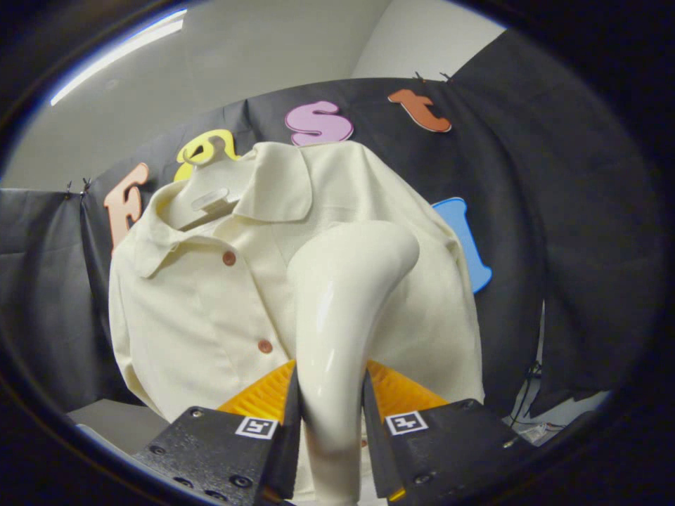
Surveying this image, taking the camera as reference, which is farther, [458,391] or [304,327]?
[458,391]

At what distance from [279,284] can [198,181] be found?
6.36 inches

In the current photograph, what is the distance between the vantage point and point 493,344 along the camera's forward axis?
0.498 metres

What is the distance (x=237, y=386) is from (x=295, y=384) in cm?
10.6

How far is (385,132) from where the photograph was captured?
638 millimetres

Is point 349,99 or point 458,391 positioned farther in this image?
point 349,99

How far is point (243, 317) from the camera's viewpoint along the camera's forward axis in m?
0.172

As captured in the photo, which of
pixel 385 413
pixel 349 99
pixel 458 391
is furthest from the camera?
pixel 349 99

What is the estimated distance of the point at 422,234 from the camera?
219mm

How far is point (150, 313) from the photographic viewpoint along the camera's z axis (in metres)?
0.166

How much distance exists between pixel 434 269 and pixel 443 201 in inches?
18.94

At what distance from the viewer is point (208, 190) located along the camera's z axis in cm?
20.8

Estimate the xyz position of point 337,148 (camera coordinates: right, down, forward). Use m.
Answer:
(0.001, -0.143, 0.249)

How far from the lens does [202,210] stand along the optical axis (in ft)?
0.655

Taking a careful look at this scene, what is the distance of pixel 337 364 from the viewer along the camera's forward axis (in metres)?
0.097

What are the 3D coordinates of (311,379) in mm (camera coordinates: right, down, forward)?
(-12, 70, 96)

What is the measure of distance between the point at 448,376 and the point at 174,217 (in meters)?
0.337

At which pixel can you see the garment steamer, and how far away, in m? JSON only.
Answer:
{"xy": [342, 281], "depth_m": 0.112}
